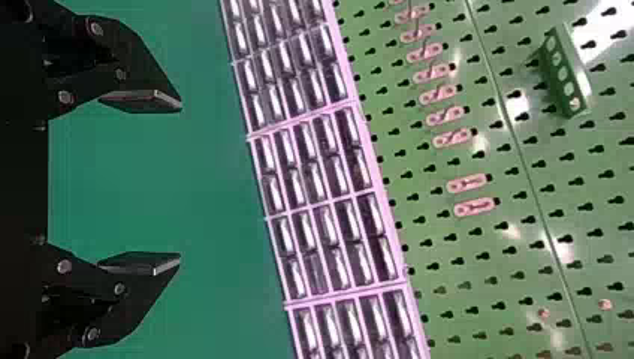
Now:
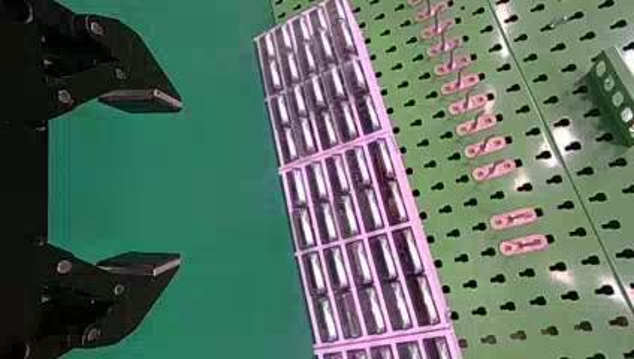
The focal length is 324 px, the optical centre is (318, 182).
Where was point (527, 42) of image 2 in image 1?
[488, 13]
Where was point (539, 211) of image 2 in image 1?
[489, 176]
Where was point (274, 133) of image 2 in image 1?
[241, 100]
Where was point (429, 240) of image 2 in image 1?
[391, 203]
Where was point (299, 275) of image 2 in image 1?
[269, 239]
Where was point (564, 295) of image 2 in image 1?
[504, 250]
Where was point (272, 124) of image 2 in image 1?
[239, 91]
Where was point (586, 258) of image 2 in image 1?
[525, 217]
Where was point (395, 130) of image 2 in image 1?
[361, 98]
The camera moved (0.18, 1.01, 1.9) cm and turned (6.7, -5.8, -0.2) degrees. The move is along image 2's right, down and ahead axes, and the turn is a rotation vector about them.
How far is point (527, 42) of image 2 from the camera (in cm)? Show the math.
In image 1: (488, 13)
Lens distortion: small
Without the rotation = (488, 13) rotated by (-6.7, 5.8, 0.2) degrees = (522, 51)
Disparity in y = 51 - 42 = 9 px, too small to triangulate
Depth ~ 65.5 cm
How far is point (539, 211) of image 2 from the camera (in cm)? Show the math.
In image 1: (489, 176)
Lens distortion: small
Without the rotation = (489, 176) rotated by (-6.7, 5.8, 0.2) degrees = (534, 216)
Disparity in x = 534 - 539 = -5 px, too small to triangulate
Depth ~ 59.9 cm
